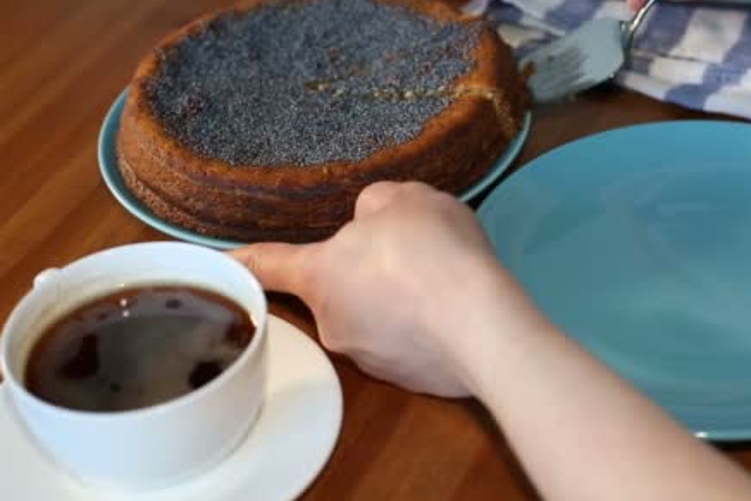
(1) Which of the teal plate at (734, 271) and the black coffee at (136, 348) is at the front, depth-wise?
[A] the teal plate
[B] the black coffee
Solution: B
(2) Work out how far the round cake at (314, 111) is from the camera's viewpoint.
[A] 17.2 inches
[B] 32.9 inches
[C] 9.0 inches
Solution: B
